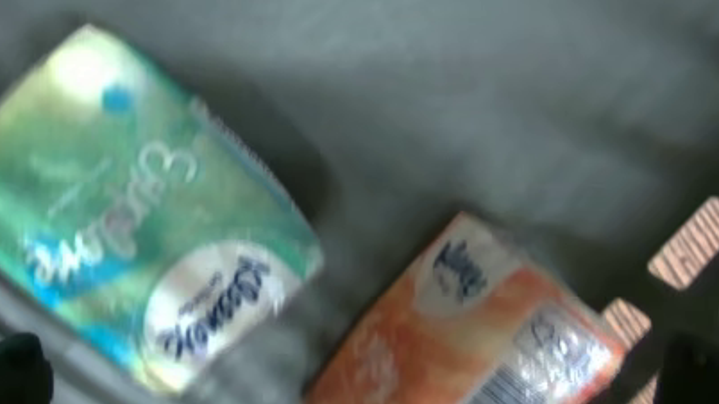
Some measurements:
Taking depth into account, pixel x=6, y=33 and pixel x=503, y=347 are 13.5 centimeters apart.
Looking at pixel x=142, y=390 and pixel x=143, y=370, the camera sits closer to pixel x=143, y=370.
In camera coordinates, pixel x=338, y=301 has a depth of 16.9 centimeters.
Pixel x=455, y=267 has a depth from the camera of 14.9 centimeters.
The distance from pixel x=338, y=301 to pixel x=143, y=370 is 5.7 centimeters.
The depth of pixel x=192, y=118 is 12.8 centimeters.
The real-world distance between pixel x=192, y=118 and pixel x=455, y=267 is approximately 7.4 centimeters.
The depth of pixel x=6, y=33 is 13.2 centimeters.
